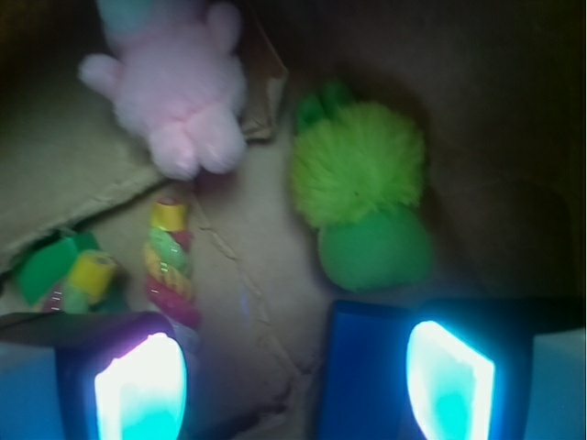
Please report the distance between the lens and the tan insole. tan insole not visible
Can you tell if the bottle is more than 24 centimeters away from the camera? not found
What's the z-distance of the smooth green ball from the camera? roughly 10.2 centimeters
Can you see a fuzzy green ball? yep
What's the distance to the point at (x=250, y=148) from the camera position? roughly 13.4 centimeters
